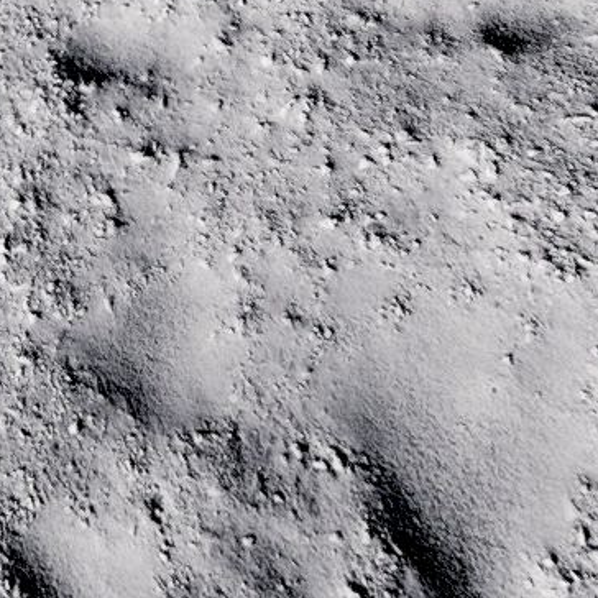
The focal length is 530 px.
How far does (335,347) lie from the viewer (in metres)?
2.83

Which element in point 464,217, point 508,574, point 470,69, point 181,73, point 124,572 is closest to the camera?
point 508,574

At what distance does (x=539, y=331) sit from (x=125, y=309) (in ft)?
7.35

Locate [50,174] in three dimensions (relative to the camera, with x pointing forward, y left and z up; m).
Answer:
(3.38, 1.65, 0.82)

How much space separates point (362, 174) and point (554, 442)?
1.72 meters

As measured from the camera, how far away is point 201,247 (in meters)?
3.10

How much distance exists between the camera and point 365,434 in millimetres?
2667

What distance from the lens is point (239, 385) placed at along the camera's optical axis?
9.27 feet

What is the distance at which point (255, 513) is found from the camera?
2627mm

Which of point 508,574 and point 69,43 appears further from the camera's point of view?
point 69,43

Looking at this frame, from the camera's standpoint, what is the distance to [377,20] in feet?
11.2

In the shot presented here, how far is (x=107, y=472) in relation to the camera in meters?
2.77

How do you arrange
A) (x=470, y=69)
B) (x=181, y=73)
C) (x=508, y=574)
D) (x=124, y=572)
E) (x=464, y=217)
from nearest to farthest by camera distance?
(x=508, y=574) < (x=124, y=572) < (x=464, y=217) < (x=470, y=69) < (x=181, y=73)

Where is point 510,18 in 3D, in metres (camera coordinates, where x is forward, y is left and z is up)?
(3.29, -1.28, 1.72)

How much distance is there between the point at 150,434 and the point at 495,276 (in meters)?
2.01

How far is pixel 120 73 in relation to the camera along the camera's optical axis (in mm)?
3564

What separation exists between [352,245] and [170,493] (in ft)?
5.43

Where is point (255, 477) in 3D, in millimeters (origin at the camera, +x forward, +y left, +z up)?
(2677, 229, -909)

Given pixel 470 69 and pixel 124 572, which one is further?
pixel 470 69

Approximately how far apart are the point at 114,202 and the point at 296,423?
70.2 inches

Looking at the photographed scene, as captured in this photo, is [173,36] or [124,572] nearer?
[124,572]

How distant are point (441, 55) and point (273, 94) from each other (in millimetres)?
1054

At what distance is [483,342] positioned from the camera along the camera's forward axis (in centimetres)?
271
